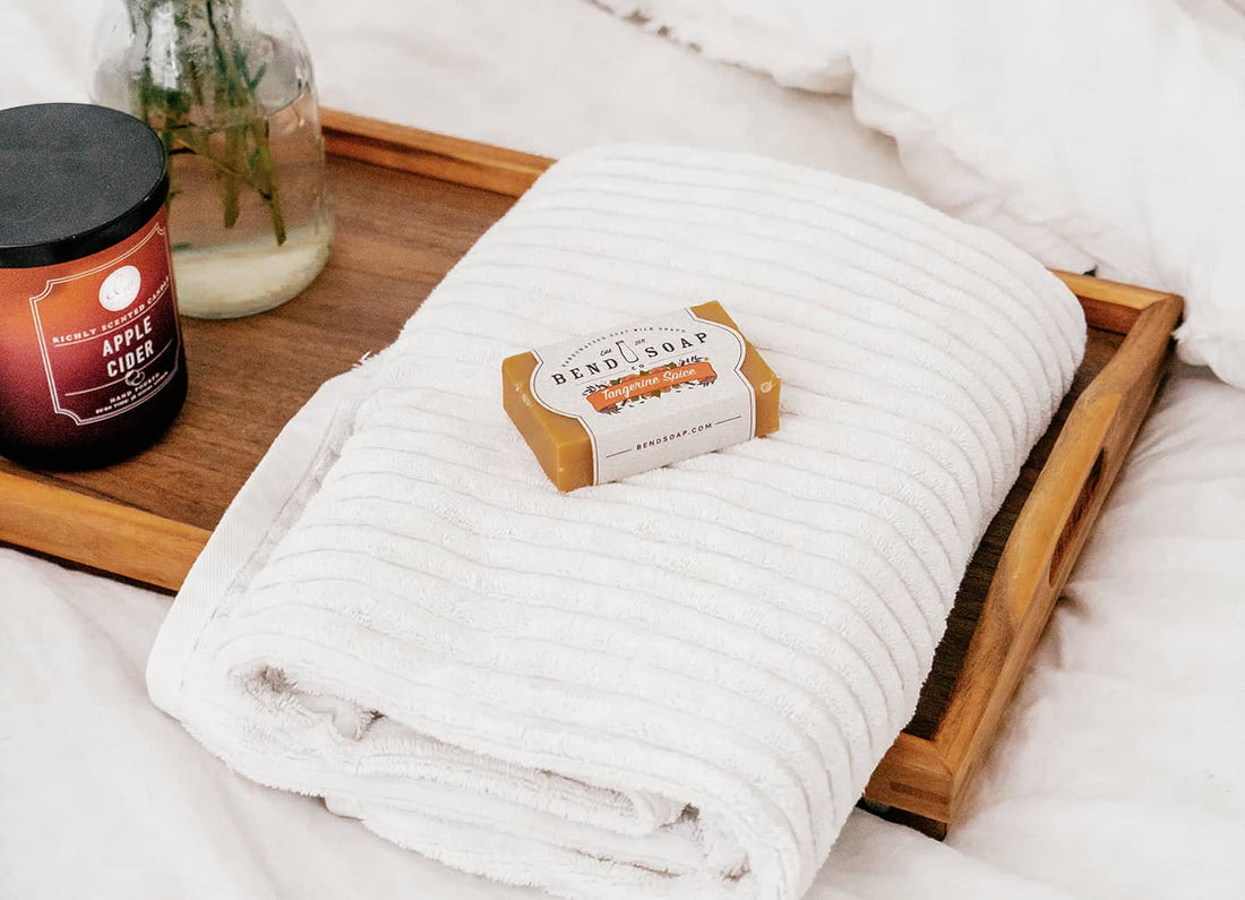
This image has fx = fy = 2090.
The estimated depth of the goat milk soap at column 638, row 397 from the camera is 63.1 centimeters.
